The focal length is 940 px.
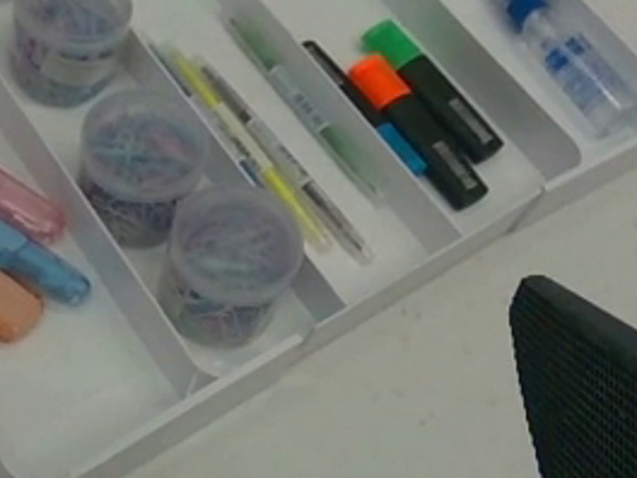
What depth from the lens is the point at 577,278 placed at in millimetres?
538

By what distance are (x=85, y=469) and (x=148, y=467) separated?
0.052m

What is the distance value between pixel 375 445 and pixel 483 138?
19.6 cm

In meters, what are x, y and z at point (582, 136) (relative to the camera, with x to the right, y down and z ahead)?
(0.163, -0.064, 0.589)

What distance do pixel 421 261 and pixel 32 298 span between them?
7.28 inches

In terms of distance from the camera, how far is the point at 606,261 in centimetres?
54.8

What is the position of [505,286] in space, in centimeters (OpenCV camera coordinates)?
(10.1, 2.5, 51.9)

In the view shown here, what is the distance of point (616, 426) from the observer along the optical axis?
111 mm

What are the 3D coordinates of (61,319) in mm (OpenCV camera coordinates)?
(-119, 37, 433)

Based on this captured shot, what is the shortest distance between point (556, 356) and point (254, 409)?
1.052 feet

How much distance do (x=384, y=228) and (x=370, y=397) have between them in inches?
3.81

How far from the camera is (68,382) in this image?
1.372 feet

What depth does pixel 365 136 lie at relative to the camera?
511 mm

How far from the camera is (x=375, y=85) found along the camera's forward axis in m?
0.544

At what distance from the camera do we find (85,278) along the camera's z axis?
437 millimetres

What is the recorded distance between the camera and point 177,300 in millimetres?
426

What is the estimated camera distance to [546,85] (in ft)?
1.991
